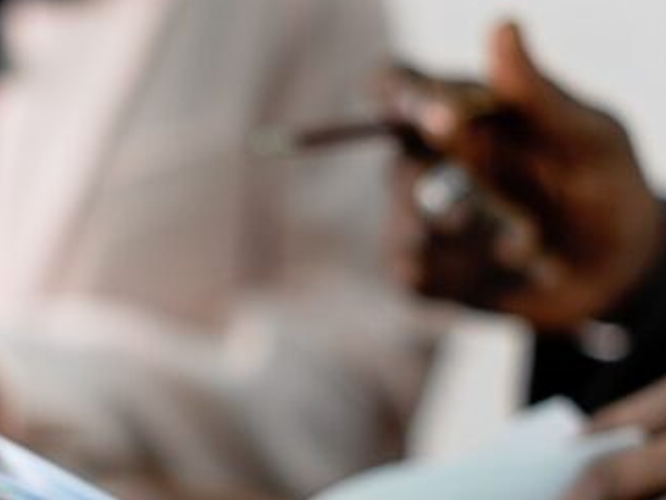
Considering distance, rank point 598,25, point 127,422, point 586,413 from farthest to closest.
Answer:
point 598,25 → point 127,422 → point 586,413

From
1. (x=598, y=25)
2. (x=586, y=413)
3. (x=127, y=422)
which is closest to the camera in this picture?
(x=586, y=413)

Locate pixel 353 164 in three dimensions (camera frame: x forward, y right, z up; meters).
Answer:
(1.74, 0.02, 0.07)

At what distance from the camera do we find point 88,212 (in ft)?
5.58

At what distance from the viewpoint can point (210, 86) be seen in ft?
5.74

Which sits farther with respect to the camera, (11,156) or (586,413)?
(11,156)

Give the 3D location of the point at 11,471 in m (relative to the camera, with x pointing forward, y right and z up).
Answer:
(0.56, -0.09, -0.06)

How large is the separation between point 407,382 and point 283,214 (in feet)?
0.63

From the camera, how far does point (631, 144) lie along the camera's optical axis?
3.23 ft

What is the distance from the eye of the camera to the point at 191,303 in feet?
5.77

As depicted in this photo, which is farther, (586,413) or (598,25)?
(598,25)

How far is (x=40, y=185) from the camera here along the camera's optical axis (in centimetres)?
170

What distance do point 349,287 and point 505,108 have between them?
0.79 metres

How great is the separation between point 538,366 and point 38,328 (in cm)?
55

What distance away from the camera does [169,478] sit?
1.62m

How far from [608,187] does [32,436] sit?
0.71 m

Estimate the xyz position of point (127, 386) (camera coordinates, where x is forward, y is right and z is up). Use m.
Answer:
(1.63, -0.17, -0.12)

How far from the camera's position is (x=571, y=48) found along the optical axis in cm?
194

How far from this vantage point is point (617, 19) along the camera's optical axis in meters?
1.91

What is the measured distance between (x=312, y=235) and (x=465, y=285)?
2.40 ft

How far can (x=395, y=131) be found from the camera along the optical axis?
3.17ft

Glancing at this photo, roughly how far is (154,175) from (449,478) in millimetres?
980
